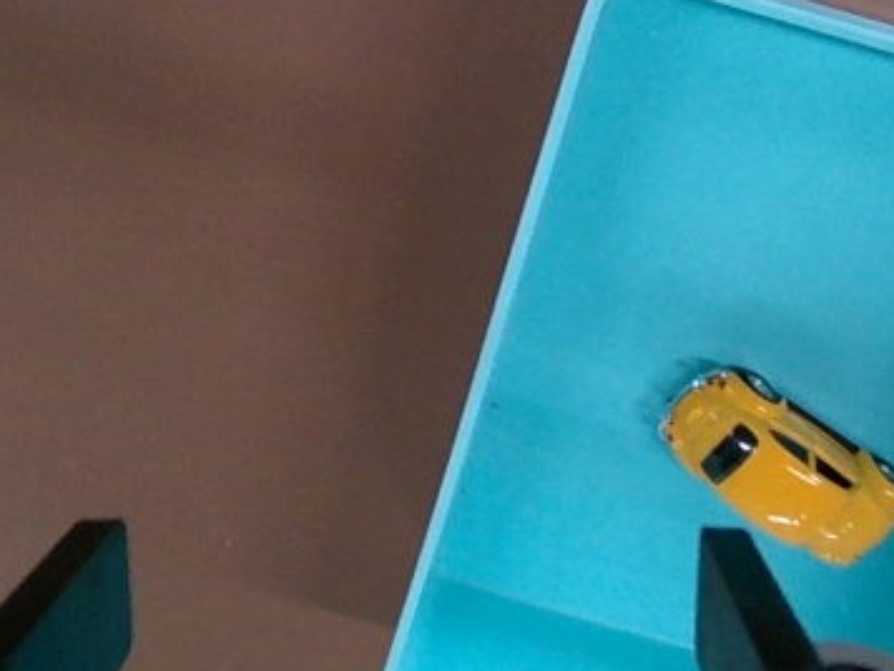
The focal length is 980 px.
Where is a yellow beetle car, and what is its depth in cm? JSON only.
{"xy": [784, 466], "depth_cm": 37.6}
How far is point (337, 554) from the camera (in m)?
0.46
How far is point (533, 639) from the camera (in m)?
0.44
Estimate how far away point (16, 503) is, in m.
0.47
